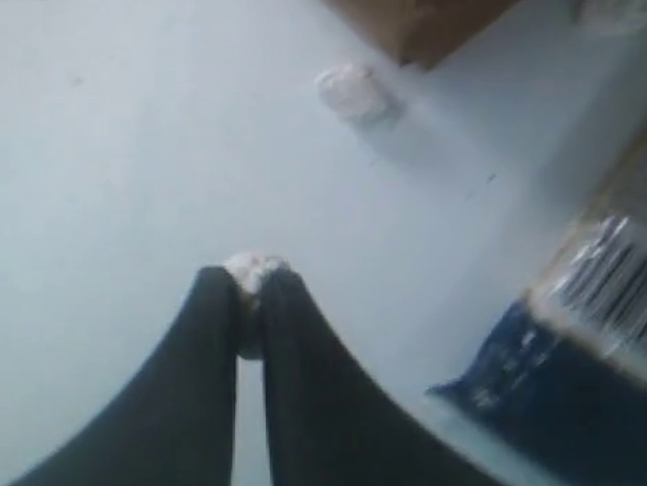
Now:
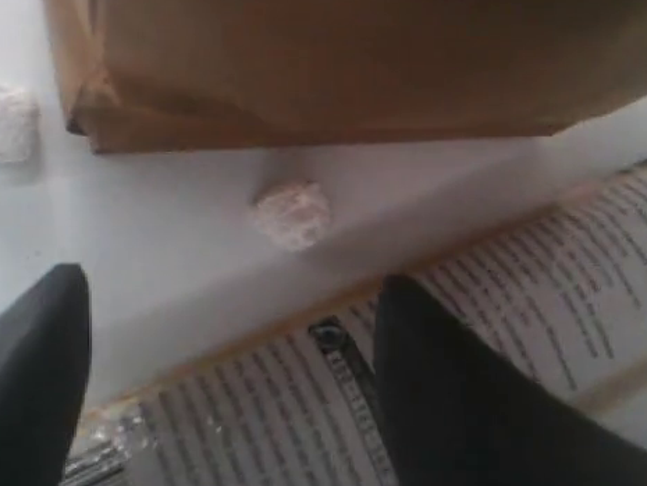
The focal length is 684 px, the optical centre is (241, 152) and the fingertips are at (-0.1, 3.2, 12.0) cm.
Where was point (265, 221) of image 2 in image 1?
[597, 25]
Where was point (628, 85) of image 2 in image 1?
out of view
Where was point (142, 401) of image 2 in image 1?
[609, 201]
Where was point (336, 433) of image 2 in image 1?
out of view
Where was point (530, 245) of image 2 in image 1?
out of view
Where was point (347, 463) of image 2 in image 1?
out of view
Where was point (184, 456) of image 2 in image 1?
out of view
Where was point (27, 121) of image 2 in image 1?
[368, 82]
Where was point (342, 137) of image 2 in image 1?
out of view
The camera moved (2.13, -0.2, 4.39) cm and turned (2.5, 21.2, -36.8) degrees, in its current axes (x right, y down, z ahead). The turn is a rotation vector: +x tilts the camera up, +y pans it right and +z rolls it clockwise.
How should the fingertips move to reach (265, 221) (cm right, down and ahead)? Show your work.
Same point in image 1: (597, 25)
Lens distortion: small
Corrected for the turn = (597, 25) rotated by (-2.5, -21.2, 36.8) degrees = (326, 204)
Shift in x = 326 - 265 = 61 px
Pixels from centre = 326 - 241 = 85 px
Depth = (focal length × move right - pixels from centre × move ahead) / shift = (684 × 2.13 - 85 × 4.39) / 61 = (1456.92 - 373.15) / 61 = 1083.77 / 61 = 17.8 cm
Right of the camera = (x - centre x) × depth / focal length = (265 - 241) × 17.8 / 684 = 0.6 cm
Down from the camera = (y - centre y) × depth / focal length = (221 - 152) × 17.8 / 684 = 1.8 cm
Offset = (right, down, depth) - fingertips = (0.6, 1.8, 17.8) - (-0.1, 3.2, 12.0) = (0.7, -1.4, 5.8) cm
Between the fingers? no
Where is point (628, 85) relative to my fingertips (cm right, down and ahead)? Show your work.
Same point in image 1: out of view, so can't triangulate
Depth by eye ≈ 14.9 cm
Right of the camera = (x - centre x) × depth / focal length = (628 - 241) × 14.9 / 684 = 8.4 cm
Down from the camera = (y - centre y) × depth / focal length = (85 - 152) × 14.9 / 684 = -1.5 cm
Offset = (right, down, depth) - fingertips = (8.4, -1.5, 14.9) - (-0.1, 3.2, 12.0) = (8.5, -4.7, 2.9) cm
Between the fingers? no
